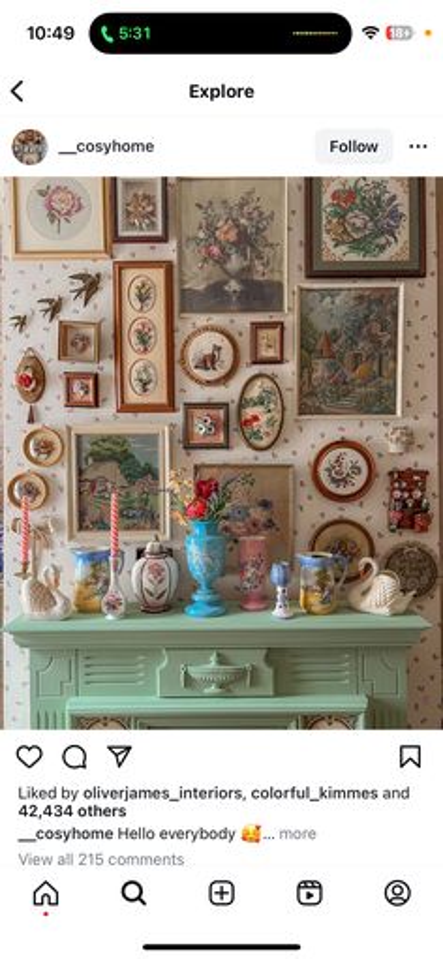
Am I right that the blue ceramic vase is wider than 0.2 feet? Write 1 for yes and 0 for no. -> 1
Need the blue ceramic vase's length. A rough figure will do. Reply in plain English. -> It comes to about 1 foot.
From where this photo was taken, how far away is the blue ceramic vase? A rough figure will do. Reply in plain English. -> That's 10 feet.
check: width of the white figurine at (378, 592) < 0.8 feet? Write 1 for yes and 0 for no. -> 1
Tell me the distance from the viewpoint to the green painted mantelpiece. A rough figure will do. Reply in plain English. -> It's 10 feet away.
how far away is the white figurine at (378, 592) from the green painted mantelpiece at (220, 669)
A rough figure will do. Reply in plain English. -> Approximately 2 feet.
How far away from the viewer does the white figurine at (378, 592) sit? A rough figure will do. Reply in plain English. -> About 10 feet.
